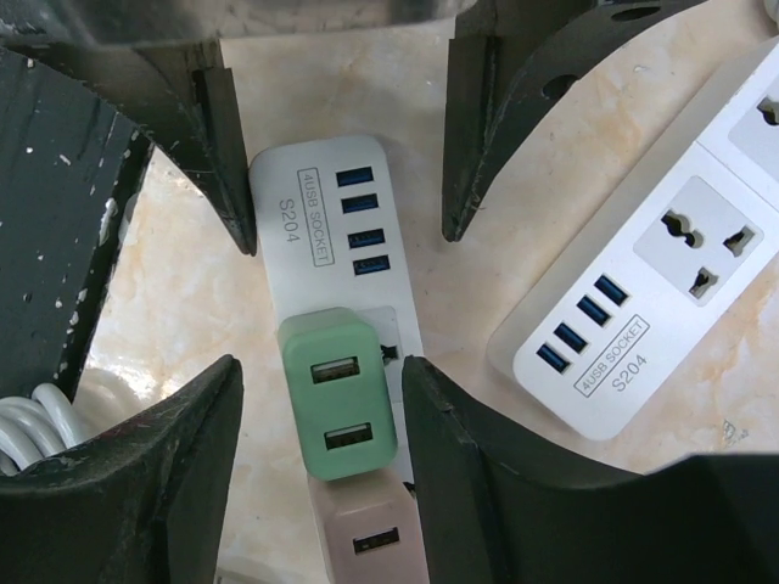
**In a horizontally flipped copy of this image, which side of the green USB plug at x=329, y=341 would the white power strip at x=749, y=161 be on, right or left?**
left

**If the white power strip at x=749, y=161 were moved to the other side of the green USB plug at x=329, y=341, which way would it travel in the picture, right or left?**
left

